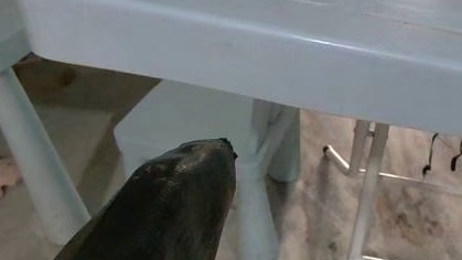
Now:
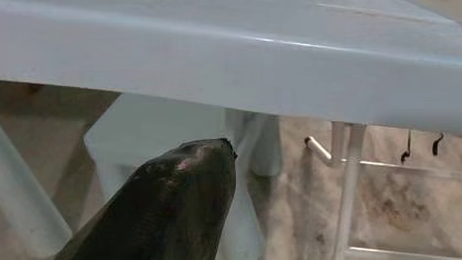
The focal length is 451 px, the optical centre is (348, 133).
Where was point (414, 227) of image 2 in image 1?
[426, 242]
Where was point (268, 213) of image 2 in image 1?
[283, 217]
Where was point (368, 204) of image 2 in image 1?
[382, 216]
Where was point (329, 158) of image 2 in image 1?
[347, 167]
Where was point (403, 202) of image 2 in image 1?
[416, 216]
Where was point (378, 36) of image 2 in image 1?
[425, 46]
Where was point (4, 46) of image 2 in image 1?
[86, 34]
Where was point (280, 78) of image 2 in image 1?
[332, 78]
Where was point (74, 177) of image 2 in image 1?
[98, 168]
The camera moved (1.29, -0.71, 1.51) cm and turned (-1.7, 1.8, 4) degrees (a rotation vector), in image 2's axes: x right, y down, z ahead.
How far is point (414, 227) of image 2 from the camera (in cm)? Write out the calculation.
Same point in image 1: (426, 242)
Lens distortion: small
Corrected for the turn = (426, 242) rotated by (1.7, -1.8, -4) degrees = (418, 222)
Shift in y = 222 - 227 = -5 px, too small to triangulate
Estimated depth ≈ 103.9 cm
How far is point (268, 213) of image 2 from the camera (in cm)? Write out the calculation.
Same point in image 1: (283, 217)
Lens distortion: small
Corrected for the turn = (283, 217) rotated by (1.7, -1.8, -4) degrees = (274, 208)
Shift in x = 274 - 268 = 6 px, too small to triangulate
Estimated depth ≈ 103.3 cm
